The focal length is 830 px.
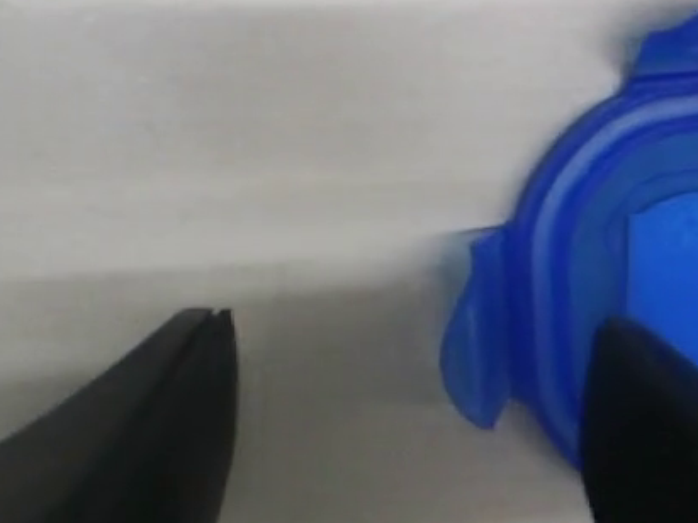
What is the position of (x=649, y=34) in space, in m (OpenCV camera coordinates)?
(0.054, -0.041, 0.145)

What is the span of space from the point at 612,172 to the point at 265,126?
65 millimetres

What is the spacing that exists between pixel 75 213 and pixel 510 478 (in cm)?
9.7

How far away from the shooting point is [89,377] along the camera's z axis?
16.1 cm

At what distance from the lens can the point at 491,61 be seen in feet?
0.496

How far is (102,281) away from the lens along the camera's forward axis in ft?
0.515

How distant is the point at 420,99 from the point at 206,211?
44 millimetres

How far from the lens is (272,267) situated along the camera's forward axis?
6.22 inches

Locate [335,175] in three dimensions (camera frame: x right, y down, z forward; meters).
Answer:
(-0.003, -0.016, 0.155)

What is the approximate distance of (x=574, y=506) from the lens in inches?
6.73

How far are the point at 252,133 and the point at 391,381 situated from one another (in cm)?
5.4

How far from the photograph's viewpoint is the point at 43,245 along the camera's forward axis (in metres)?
0.155

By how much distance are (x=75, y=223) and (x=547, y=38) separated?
0.302 ft

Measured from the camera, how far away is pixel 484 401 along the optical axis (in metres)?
0.154

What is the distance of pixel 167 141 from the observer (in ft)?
0.498

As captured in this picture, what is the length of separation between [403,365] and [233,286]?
36 millimetres

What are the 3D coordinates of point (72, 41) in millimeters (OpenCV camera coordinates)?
(-48, -38, 147)

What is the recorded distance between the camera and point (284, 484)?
16.7cm
